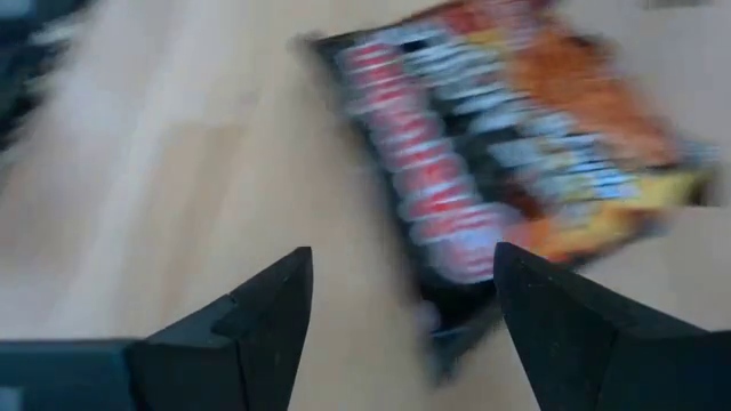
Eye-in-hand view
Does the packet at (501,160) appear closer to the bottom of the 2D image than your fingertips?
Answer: No.
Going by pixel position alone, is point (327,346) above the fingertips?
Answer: No.
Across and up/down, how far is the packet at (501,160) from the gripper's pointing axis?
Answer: Go 4.0 cm to the right and 2.2 cm up.
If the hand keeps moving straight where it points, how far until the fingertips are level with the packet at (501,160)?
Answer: Estimated 4.0 cm.
